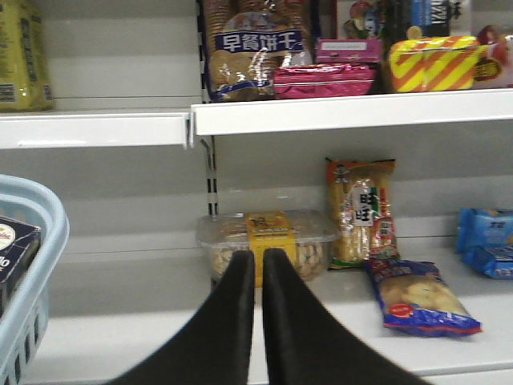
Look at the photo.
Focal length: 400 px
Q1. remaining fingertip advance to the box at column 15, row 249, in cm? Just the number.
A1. 14.0

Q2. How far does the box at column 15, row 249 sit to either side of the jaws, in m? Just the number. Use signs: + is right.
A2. -0.163

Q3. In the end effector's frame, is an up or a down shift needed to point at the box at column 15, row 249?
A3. down

